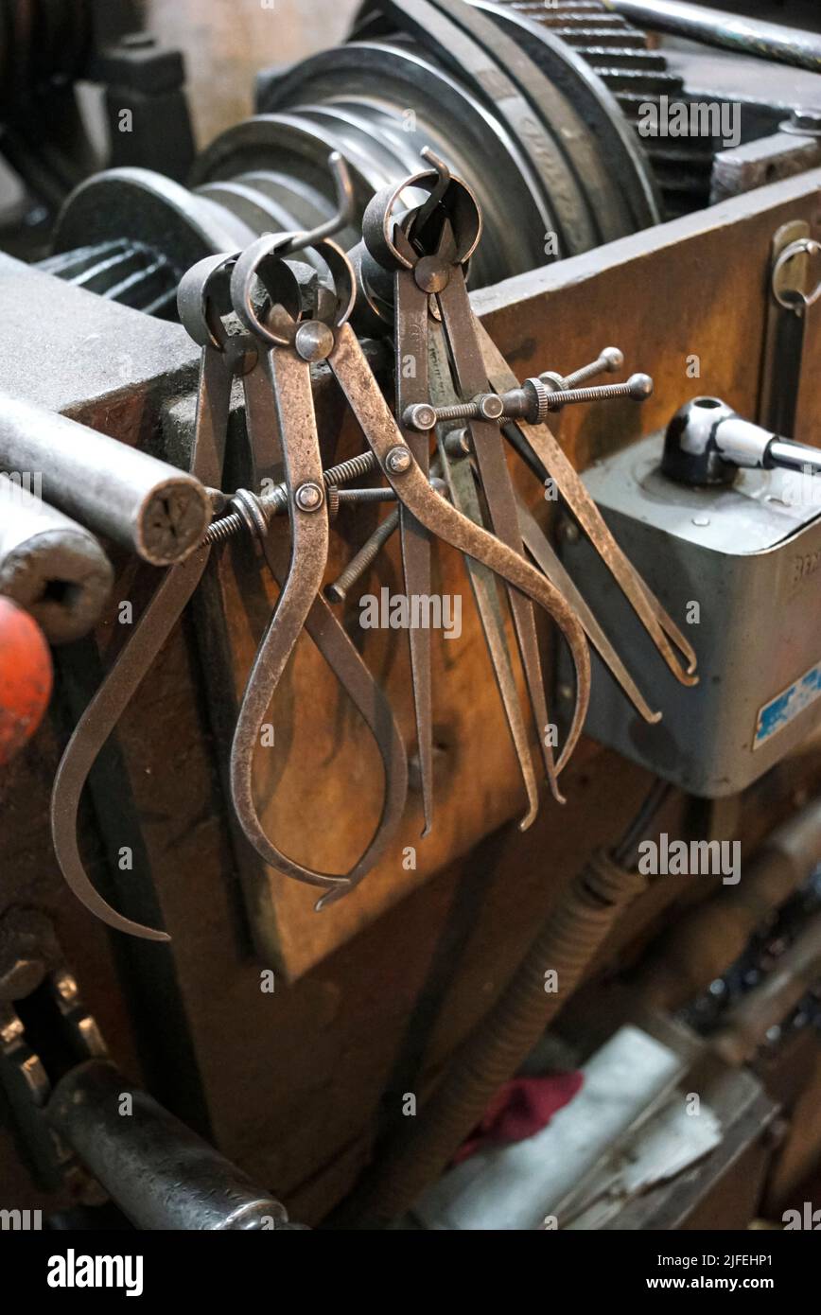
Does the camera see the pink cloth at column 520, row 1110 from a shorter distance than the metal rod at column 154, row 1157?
no
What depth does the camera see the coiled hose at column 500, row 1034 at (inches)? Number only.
24.8
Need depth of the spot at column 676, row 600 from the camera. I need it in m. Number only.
0.524
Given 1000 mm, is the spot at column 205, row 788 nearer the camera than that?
yes
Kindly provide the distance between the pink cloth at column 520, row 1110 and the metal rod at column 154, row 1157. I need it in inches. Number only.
9.3
